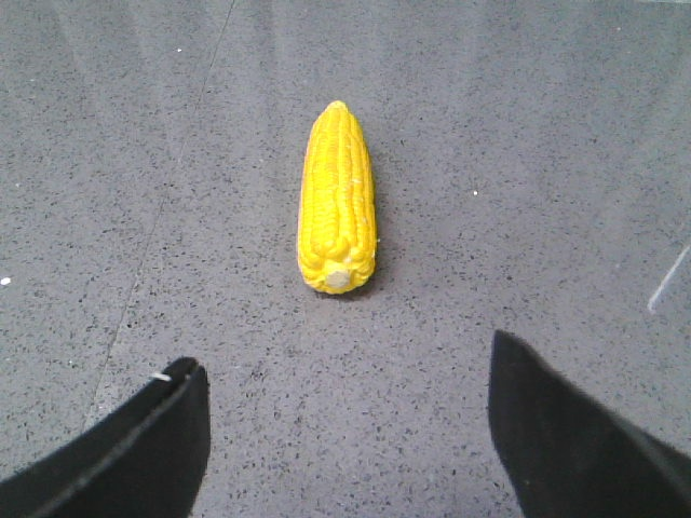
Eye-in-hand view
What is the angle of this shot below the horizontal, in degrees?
approx. 50°

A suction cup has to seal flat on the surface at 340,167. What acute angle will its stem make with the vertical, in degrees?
approx. 5°

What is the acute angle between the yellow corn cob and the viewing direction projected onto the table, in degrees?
approx. 3°

